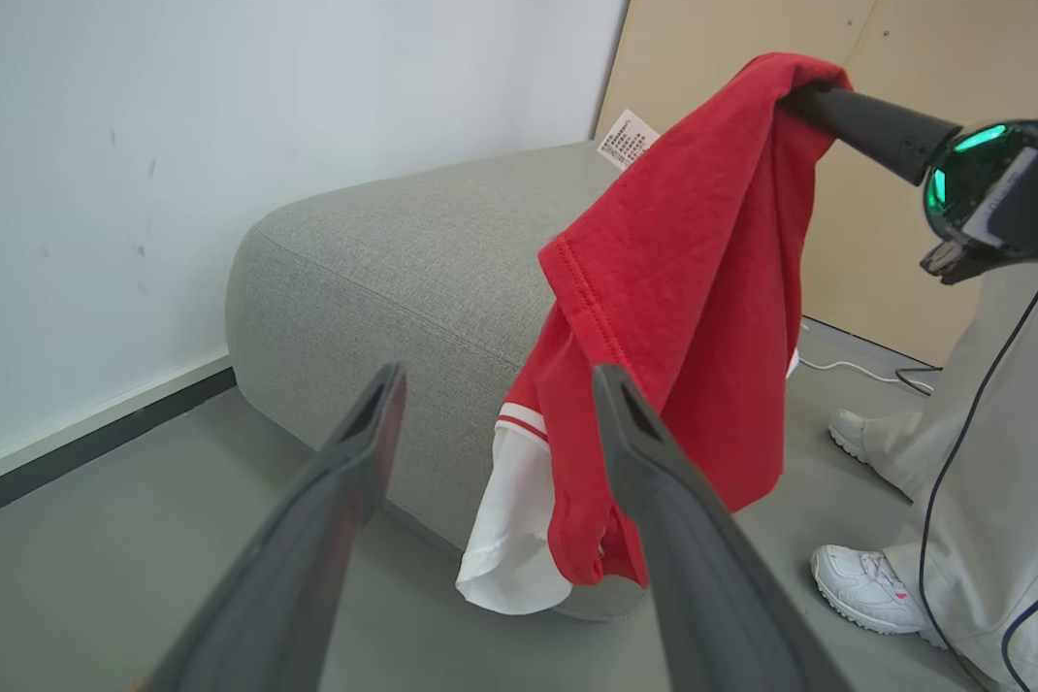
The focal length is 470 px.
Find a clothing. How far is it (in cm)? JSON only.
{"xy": [673, 263], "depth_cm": 22.4}
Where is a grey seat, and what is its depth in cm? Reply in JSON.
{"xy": [384, 271], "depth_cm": 45.1}
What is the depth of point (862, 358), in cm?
128.4
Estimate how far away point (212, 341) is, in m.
0.67
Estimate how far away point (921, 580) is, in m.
0.57
